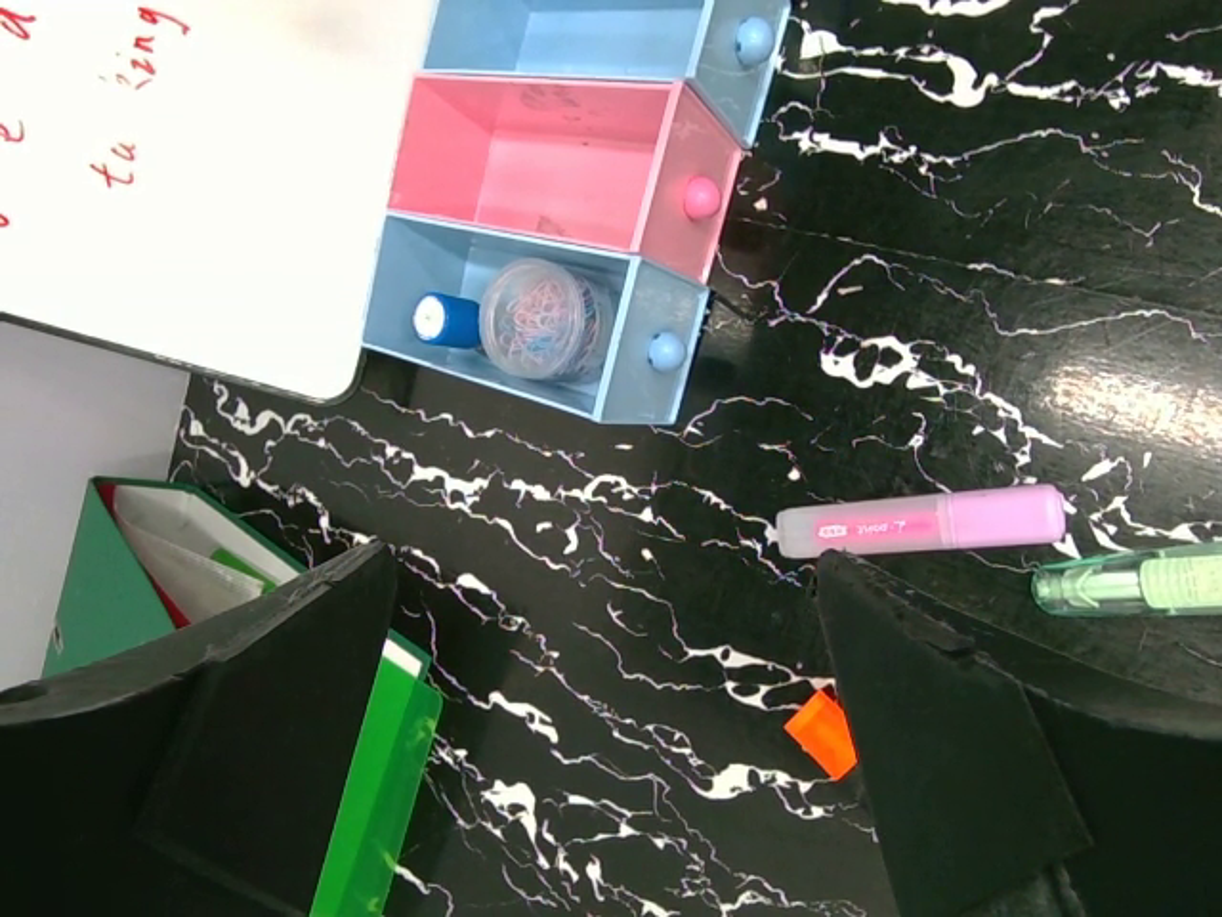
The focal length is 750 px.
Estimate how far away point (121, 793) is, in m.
0.067
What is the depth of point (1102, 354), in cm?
30.0
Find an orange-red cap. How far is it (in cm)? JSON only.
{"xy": [816, 726], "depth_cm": 33.8}
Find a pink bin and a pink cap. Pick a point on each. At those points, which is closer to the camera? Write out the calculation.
Pink bin: pixel (625, 167), depth ≈ 40.8 cm
Pink cap: pixel (1007, 516), depth ≈ 30.1 cm
Depths: 30.1 < 40.8
Answer: pink cap
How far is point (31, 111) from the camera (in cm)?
42.4
